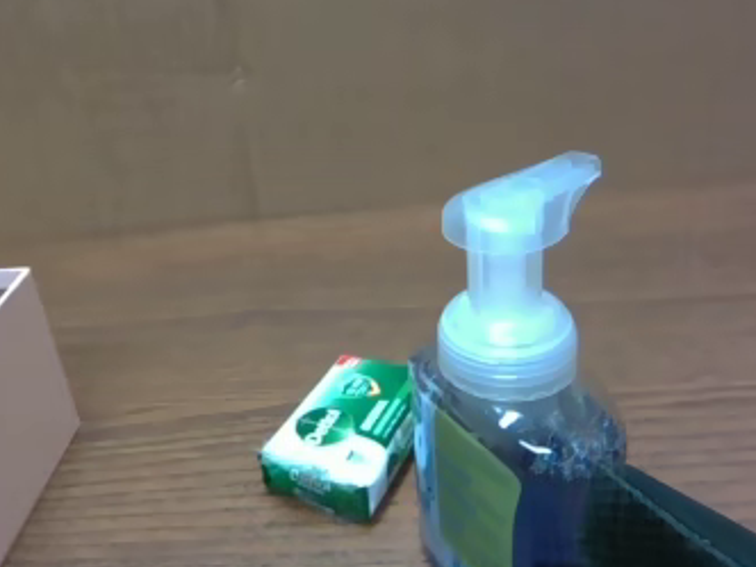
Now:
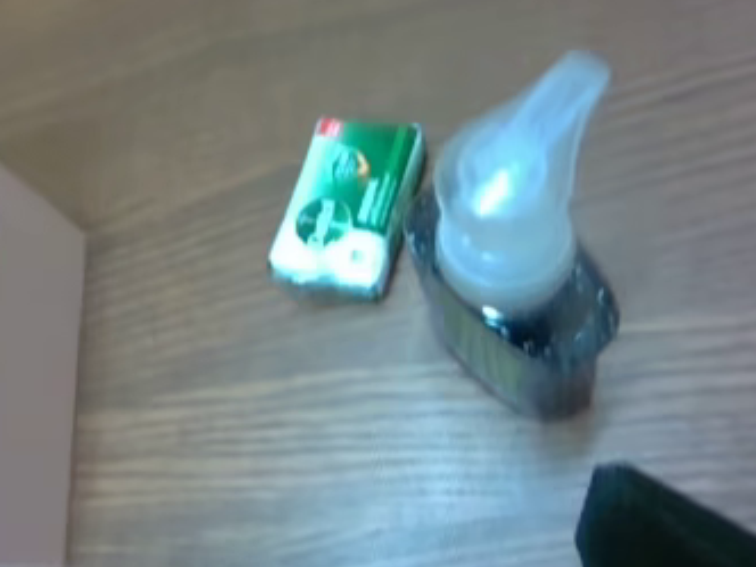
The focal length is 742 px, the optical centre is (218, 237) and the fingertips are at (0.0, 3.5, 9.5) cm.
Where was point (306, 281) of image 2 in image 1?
[293, 470]
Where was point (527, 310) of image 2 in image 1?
[533, 408]
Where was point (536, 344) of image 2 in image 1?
[540, 443]
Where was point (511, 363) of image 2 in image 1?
[506, 491]
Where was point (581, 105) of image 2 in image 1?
[575, 179]
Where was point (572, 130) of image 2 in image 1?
[565, 194]
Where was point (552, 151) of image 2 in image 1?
[547, 209]
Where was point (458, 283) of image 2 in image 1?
[460, 371]
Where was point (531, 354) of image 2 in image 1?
[534, 453]
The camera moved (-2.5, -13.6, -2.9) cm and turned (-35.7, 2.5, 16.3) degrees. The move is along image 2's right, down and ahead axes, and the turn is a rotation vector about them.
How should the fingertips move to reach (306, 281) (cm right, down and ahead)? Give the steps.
Match in image 1: (293, 470)
Lens distortion: small
Without the rotation = (293, 470) rotated by (35.7, -2.5, -16.3) degrees = (255, -28)
Shift in y = -28 - 281 = -309 px
Pixels from centre = -28 - 237 = -265 px
Depth = (focal length * move down - pixels from centre * move ahead) / shift = (742 * (-13.6) - (-265) * (-2.9)) / (-309) = (-10091.2 - 768.5) / (-309) = -10859.7 / (-309) = 35.1 cm
Right of the camera = (x - centre x) * depth / focal length = (306 - 218) * 35.1 / 742 = 4.2 cm
Down from the camera = (y - centre y) * depth / focal length = (281 - 237) * 35.1 / 742 = 2.1 cm
From the fingertips = (right, down, depth) - fingertips = (4.2, 2.1, 35.1) - (0.0, 3.5, 9.5) = (4.2, -1.4, 25.6) cm
Between the fingers? no
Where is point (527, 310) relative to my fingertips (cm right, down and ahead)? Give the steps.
Match in image 1: (533, 408)
Lens distortion: small
Without the rotation = (533, 408) rotated by (35.7, -2.5, -16.3) degrees = (490, -169)
Shift in y = -169 - 310 = -479 px
Pixels from centre = -169 - 237 = -406 px
Depth = (focal length * move down - pixels from centre * move ahead) / shift = (742 * (-13.6) - (-406) * (-2.9)) / (-479) = (-10091.2 - 1177.4) / (-479) = -11268.6 / (-479) = 23.5 cm
Right of the camera = (x - centre x) * depth / focal length = (527 - 218) * 23.5 / 742 = 9.8 cm
Down from the camera = (y - centre y) * depth / focal length = (310 - 237) * 23.5 / 742 = 2.3 cm
From the fingertips = (right, down, depth) - fingertips = (9.8, 2.3, 23.5) - (0.0, 3.5, 9.5) = (9.8, -1.2, 14.0) cm
Between the fingers? no
